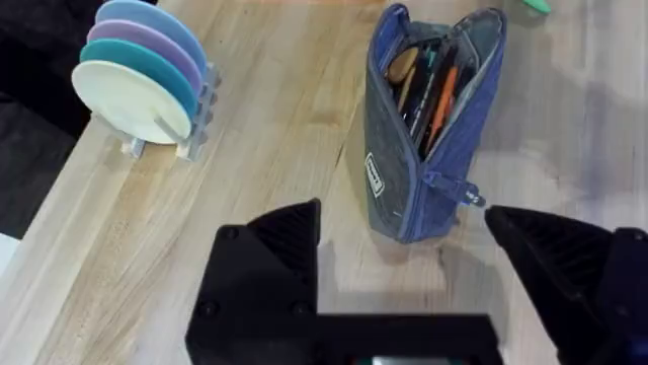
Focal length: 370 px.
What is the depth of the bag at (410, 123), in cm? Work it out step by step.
Actual size ≈ 10.0 cm
Endpoints: (363, 121), (482, 127)
Size in the image = √((482 − 363)² + (127 − 121)²) = 119 px
Depth = focal length × actual size / size in the image = 370 × 10.0 / 119 = 31.1 cm
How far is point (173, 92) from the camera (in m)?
0.358
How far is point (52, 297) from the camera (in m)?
0.376
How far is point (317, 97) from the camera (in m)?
0.424
